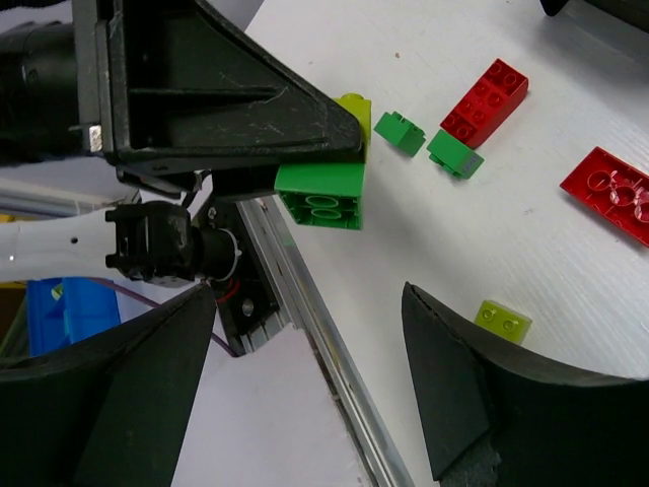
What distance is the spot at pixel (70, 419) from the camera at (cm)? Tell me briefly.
The camera is separated from the spot at pixel (70, 419) by 6.5 cm.
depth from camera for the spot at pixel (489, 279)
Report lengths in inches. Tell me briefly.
Along the camera's viewing axis, the spot at pixel (489, 279) is 12.0 in out.
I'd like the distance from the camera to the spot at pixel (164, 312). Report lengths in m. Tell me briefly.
The distance between the lens and the spot at pixel (164, 312) is 0.111 m.
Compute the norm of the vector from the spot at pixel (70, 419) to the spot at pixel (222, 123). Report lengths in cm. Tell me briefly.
The spot at pixel (70, 419) and the spot at pixel (222, 123) are 10.7 cm apart.
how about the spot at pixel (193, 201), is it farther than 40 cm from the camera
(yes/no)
Yes
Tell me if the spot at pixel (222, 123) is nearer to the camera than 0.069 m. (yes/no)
No
